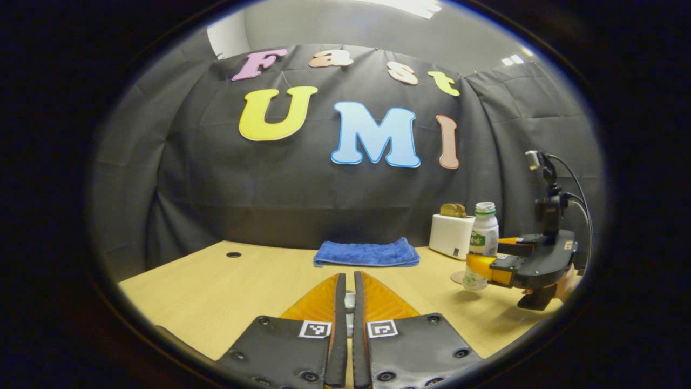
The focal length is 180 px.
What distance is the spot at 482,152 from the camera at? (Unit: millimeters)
722 millimeters.
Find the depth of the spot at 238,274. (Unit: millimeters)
376 millimeters.
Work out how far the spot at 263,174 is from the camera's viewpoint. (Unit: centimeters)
61.5 centimeters.
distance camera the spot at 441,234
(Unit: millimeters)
590 millimeters.
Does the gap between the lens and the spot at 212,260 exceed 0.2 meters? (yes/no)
Yes.
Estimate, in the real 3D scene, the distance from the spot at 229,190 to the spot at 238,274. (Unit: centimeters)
39.5 centimeters.
